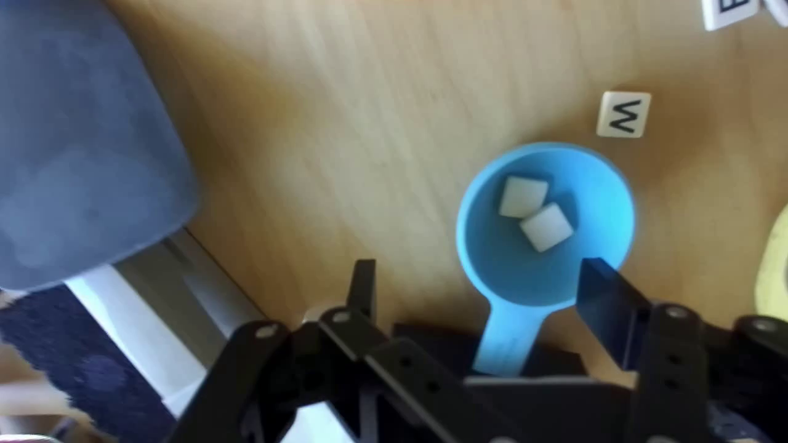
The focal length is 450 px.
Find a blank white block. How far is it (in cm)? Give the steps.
Pixel: (548, 229)
Edge pixels: (529, 239), (565, 217)
Size in pixels = √((565 − 529)² + (239 − 217)²) = 42 px
True size ≈ 1.9 cm
Distance from the camera = focal length × true size / size in pixels = 450 × 1.9 / 42 = 20.4 cm
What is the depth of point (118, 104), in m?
0.177
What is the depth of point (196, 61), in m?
0.190
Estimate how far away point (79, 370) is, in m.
0.236
